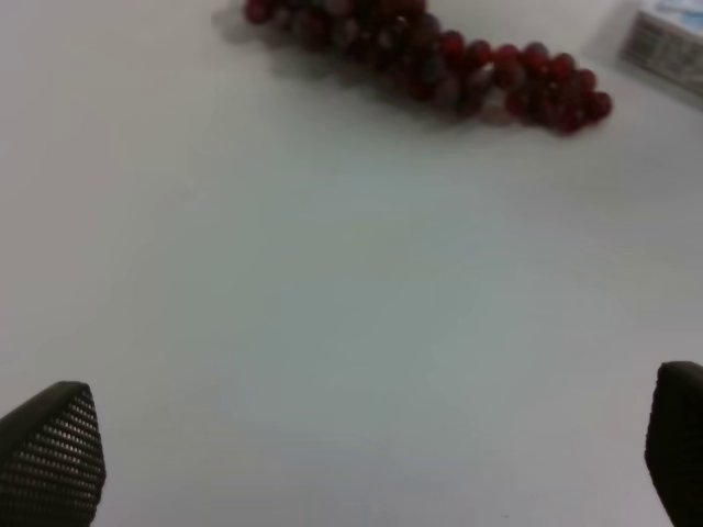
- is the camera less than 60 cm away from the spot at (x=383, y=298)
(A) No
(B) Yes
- (B) Yes
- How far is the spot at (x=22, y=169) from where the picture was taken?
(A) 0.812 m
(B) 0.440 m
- (B) 0.440 m
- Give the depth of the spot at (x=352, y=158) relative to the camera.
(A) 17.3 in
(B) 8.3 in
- (A) 17.3 in
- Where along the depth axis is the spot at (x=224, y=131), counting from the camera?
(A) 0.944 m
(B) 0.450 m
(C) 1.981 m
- (B) 0.450 m
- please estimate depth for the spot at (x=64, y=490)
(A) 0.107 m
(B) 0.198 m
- (A) 0.107 m
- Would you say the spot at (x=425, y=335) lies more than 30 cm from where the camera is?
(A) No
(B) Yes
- (B) Yes
